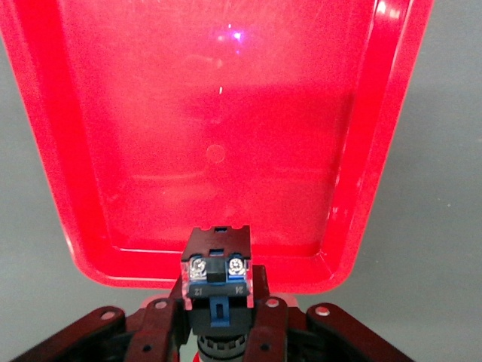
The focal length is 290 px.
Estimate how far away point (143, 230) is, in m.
0.288
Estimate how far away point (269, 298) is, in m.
0.121
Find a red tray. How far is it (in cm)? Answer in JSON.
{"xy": [181, 116], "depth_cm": 23.4}
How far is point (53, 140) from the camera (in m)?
0.216
